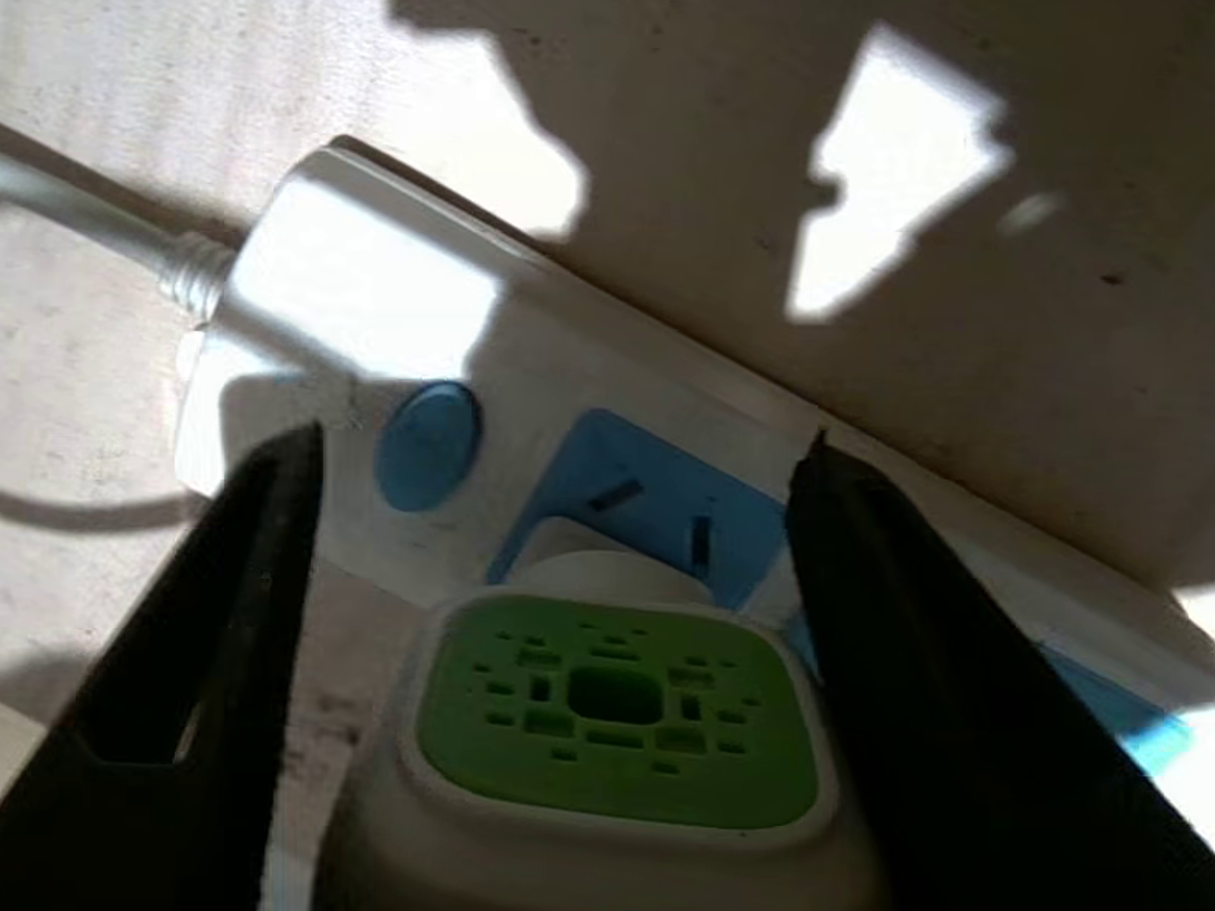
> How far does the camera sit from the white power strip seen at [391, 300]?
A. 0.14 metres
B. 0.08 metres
A
